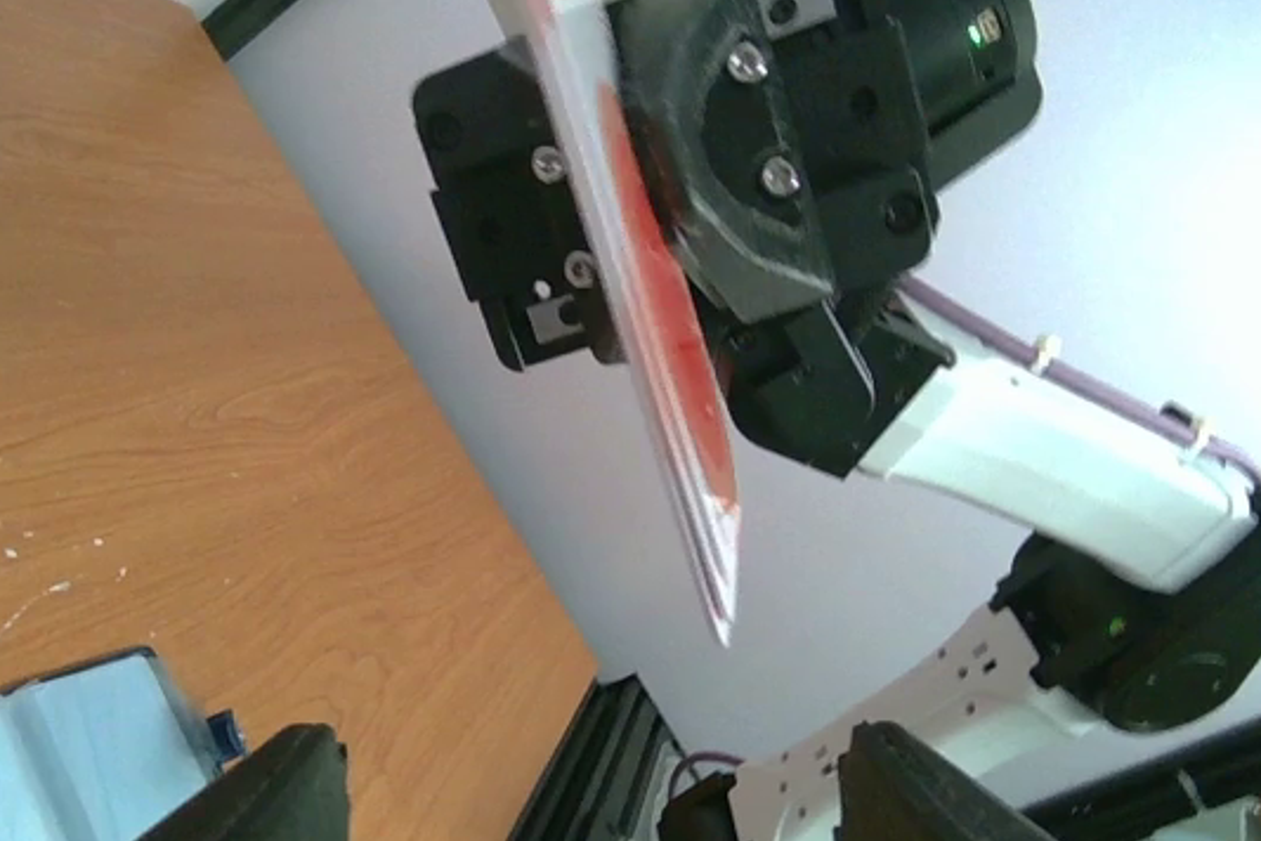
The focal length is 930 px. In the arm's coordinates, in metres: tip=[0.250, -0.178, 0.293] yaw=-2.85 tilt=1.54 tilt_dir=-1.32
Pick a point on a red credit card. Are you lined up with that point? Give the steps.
Red credit card: pixel (660, 369)
Going straight down, the gripper lands: below the picture
Offset right in the picture ≈ -0.027 m
Offset up in the picture ≈ 0.017 m
Picture right, in the arm's axes = (cos(yaw), sin(yaw)) = (cos(-2.85), sin(-2.85)) = (-0.958, -0.287)
Picture up, in the arm's axes = (-sin(yaw), cos(yaw)) = (0.287, -0.958)
Move = offset right × picture right + offset up × picture up = -0.027 × (-0.958, -0.287) + 0.017 × (0.287, -0.958) = (0.031, -0.009) m
Target = tip + move = (0.250, -0.178) + (0.031, -0.009) = (0.281, -0.187) m
Length of the move = √(0.031² + (-0.009)²) = 0.032 m
Lined up (within 0.02 m)? 0.032 ≥ 0.02, so no
